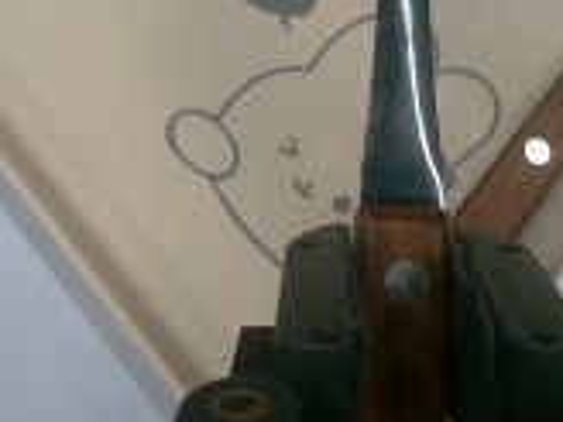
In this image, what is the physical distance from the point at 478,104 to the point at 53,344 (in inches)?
4.75

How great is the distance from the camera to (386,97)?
0.099m

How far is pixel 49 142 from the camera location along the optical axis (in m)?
0.199

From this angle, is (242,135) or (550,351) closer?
(550,351)

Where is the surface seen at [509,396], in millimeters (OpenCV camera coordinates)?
(23, 19, 73)

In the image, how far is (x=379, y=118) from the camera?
100 mm

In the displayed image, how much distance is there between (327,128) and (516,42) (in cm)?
5.3

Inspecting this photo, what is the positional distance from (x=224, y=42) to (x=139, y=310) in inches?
2.91

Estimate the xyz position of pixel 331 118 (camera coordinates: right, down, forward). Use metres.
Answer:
(0.013, -0.023, 0.191)

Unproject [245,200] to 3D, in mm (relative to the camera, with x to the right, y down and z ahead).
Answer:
(-8, -2, 187)

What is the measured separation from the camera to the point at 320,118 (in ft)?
0.628

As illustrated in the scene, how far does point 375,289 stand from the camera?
0.093 meters

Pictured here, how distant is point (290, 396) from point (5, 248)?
0.464 feet

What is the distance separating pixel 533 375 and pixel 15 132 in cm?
16.2

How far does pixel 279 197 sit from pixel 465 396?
0.353 feet

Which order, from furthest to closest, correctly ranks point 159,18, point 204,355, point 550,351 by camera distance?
point 159,18 > point 204,355 > point 550,351

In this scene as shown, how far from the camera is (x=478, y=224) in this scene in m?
0.169

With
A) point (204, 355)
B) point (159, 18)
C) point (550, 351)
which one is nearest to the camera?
point (550, 351)

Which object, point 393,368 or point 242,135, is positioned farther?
point 242,135

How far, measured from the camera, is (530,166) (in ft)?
0.564

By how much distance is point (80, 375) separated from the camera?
0.182m

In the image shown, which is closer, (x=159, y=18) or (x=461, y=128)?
(x=461, y=128)

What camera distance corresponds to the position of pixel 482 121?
18.5 cm
